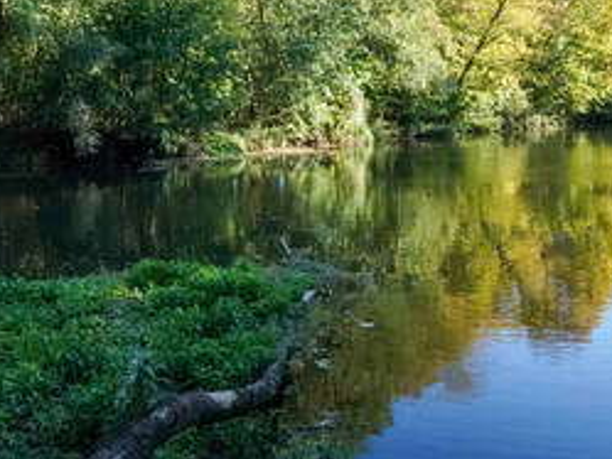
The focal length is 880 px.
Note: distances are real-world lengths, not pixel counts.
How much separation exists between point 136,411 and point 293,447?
2.01 m

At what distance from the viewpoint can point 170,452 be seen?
8322mm

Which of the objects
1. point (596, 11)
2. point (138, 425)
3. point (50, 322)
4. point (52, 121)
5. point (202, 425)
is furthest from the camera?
point (596, 11)

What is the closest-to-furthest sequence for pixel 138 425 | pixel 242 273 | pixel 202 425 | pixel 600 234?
pixel 138 425, pixel 202 425, pixel 242 273, pixel 600 234

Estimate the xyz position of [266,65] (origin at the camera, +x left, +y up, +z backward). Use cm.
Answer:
(199, 827, -4366)

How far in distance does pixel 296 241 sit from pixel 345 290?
16.1 ft

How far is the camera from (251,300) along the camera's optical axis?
528 inches

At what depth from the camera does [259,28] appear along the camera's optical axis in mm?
43618

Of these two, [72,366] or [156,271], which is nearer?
[72,366]

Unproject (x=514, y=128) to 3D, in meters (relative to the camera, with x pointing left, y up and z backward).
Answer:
(-14.65, 7.34, -64.84)

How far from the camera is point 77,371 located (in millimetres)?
9397

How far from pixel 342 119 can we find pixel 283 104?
6.24m

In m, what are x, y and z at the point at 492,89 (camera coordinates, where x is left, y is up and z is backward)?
(-12.69, 9.78, -62.22)

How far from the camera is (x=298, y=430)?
954cm

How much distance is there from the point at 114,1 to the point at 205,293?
24979 mm

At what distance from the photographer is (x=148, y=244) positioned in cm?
2035

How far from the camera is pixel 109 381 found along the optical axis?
344 inches

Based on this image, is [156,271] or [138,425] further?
[156,271]

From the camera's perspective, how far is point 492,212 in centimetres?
2495

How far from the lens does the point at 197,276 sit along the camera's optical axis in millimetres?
14006

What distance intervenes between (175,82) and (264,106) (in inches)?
344

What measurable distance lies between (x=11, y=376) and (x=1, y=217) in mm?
16389

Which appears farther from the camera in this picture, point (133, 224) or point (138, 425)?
point (133, 224)
